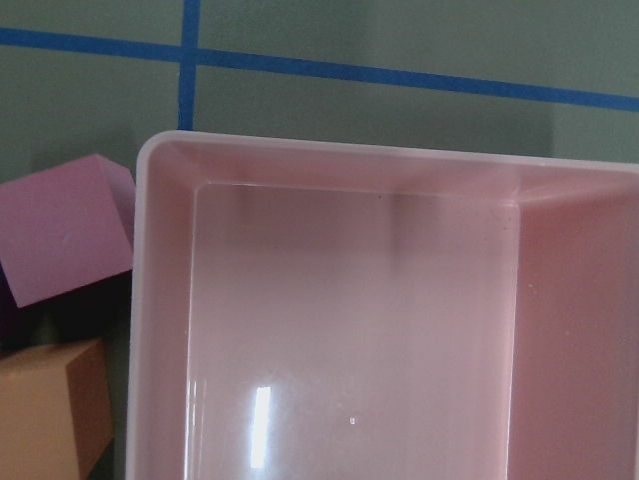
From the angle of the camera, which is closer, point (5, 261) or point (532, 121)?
point (5, 261)

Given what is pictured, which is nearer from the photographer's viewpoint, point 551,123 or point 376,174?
point 376,174

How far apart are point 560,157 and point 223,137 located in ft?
0.832

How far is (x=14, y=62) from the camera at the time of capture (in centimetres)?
27.4

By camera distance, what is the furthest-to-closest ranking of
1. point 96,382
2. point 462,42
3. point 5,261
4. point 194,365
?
point 462,42 → point 194,365 → point 96,382 → point 5,261

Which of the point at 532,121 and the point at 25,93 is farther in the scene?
the point at 532,121

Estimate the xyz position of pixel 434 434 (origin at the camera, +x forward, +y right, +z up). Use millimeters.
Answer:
(318, 80, -135)

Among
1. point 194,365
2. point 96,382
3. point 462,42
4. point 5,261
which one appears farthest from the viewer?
point 462,42

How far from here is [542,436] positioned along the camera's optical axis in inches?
11.68

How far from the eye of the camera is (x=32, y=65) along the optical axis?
276 mm

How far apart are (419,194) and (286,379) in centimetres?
15.2

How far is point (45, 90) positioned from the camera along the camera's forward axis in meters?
0.278

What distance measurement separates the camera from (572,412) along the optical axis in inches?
10.82

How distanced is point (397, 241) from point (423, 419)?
0.124 metres

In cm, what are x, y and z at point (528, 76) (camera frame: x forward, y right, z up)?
(32.4, 14.7, 11.4)

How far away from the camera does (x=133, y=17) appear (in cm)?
28.4

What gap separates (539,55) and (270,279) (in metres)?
0.245

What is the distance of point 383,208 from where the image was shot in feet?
1.012

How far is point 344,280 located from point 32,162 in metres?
0.206

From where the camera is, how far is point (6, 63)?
0.898 feet

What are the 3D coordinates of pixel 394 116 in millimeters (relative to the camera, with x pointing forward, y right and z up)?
(310, 51, 82)

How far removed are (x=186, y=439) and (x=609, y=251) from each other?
0.277 meters

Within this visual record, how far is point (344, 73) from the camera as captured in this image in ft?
0.998
